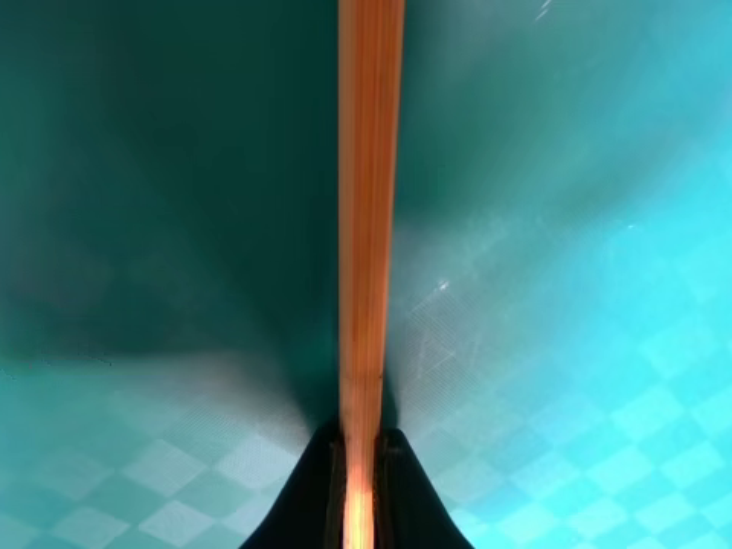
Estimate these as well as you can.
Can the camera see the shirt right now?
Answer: No.
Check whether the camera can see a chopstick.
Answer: Yes.
